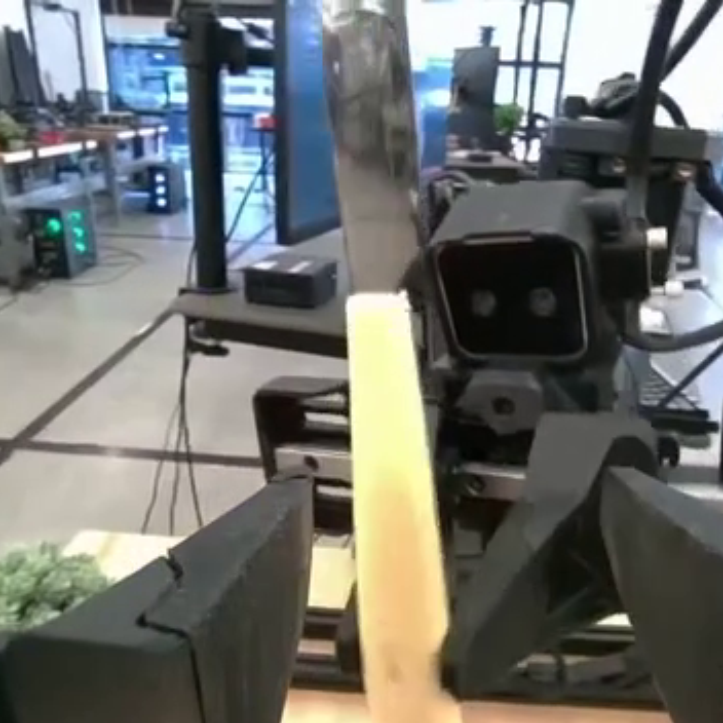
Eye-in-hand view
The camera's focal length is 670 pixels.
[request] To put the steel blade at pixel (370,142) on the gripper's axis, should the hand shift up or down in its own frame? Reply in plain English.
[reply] To aim directly at the steel blade at pixel (370,142), the end effector must shift, in its own frame, up.
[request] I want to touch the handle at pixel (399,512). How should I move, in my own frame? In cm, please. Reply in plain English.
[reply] Your fingertips get to the handle at pixel (399,512) if you move the hand 0.9 cm left, 1.0 cm down and 0.9 cm forward.
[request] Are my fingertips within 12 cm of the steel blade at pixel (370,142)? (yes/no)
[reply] yes
